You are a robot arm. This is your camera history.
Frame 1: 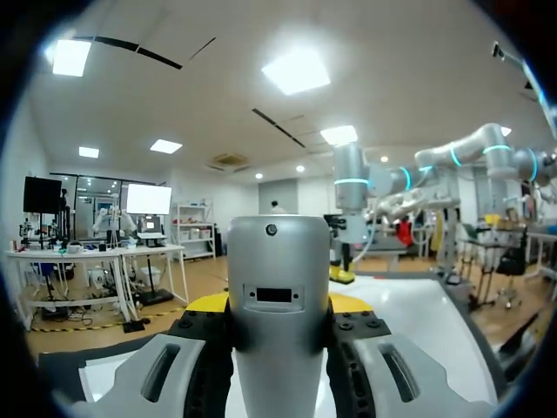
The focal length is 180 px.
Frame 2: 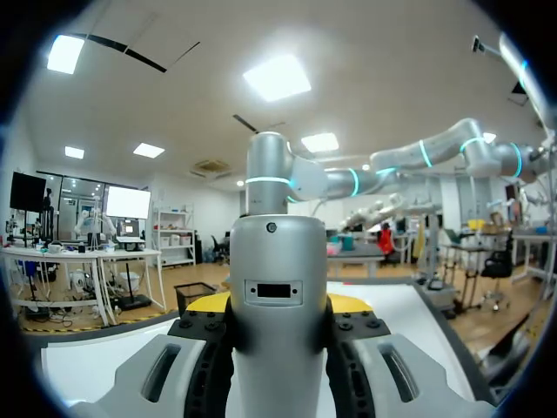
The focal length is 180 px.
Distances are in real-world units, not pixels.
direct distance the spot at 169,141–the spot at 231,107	1.55 m
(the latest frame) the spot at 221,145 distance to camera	3.25 m
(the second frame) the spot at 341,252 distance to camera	1.74 m
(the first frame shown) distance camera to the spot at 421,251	3.77 m
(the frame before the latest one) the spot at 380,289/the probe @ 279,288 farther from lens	the spot at 380,289
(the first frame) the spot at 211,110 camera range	2.27 m
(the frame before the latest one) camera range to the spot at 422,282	0.52 m
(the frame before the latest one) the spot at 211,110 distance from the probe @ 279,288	2.90 m
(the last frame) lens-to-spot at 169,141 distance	2.77 m
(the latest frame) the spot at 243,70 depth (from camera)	1.51 m
